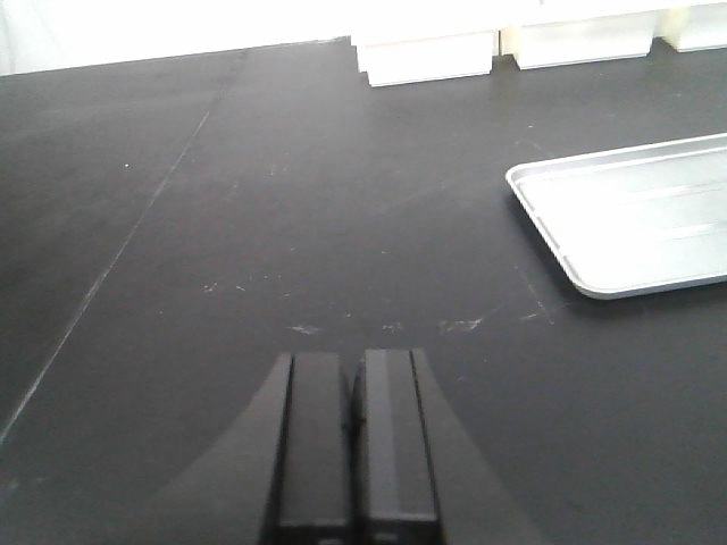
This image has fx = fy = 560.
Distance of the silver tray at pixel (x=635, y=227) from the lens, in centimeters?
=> 35.2 centimeters, roughly.
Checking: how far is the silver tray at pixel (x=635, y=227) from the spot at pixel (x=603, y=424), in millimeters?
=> About 154 millimeters.
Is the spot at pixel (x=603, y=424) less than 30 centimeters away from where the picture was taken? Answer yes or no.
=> Yes
